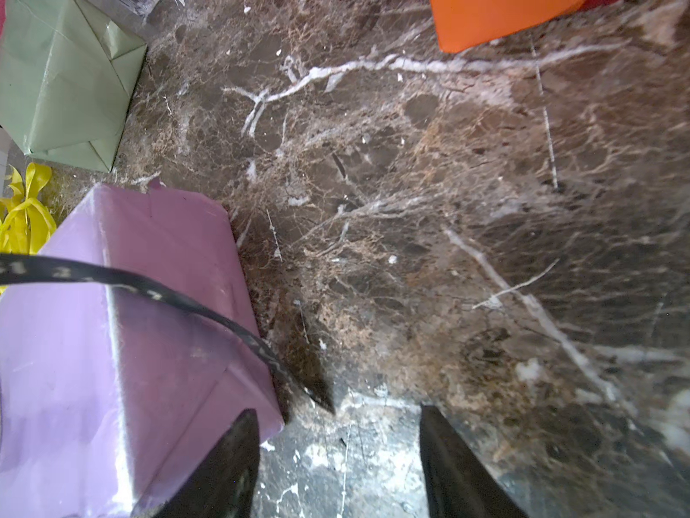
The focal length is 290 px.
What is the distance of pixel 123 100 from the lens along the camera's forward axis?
0.28m

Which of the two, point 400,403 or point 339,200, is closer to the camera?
point 400,403

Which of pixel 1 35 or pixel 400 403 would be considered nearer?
pixel 400 403

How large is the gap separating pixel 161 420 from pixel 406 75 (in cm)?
18.2

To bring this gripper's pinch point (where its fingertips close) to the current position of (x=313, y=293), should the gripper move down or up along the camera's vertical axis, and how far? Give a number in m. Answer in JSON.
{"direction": "up", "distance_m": 0.032}

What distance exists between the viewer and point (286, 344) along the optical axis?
0.548ft

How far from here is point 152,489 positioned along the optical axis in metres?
0.10

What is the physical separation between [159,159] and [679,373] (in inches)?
13.08

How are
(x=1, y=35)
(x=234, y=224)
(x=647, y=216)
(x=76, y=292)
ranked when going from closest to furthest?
(x=647, y=216) → (x=76, y=292) → (x=234, y=224) → (x=1, y=35)

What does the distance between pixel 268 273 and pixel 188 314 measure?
0.174 ft

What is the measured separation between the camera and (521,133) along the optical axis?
122 millimetres

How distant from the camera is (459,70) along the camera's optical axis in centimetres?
13.6

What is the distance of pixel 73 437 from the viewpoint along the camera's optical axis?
117mm

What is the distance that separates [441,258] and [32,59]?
375mm

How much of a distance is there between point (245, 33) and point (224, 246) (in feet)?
0.50

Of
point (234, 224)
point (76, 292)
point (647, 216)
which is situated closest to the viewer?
point (647, 216)

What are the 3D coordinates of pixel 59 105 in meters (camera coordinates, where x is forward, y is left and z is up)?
(0.242, 0.246, 0.124)

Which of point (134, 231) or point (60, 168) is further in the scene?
point (60, 168)

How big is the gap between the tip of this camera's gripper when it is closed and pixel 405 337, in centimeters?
5.3

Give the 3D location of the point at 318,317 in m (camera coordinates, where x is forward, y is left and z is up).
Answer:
(0.159, 0.015, -0.030)

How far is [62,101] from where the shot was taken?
243 mm

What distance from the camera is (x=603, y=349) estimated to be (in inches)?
4.09

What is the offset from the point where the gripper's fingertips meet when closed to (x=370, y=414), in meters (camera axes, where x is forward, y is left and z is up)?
(0.045, -0.014, -0.020)

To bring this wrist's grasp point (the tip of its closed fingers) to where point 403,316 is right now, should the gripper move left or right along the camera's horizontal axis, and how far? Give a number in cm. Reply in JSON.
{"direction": "right", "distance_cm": 2.9}

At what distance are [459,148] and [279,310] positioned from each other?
0.12 metres

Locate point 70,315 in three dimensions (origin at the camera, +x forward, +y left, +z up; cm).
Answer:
(12.9, 12.6, -2.4)

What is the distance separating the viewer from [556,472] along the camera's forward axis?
4.20 inches
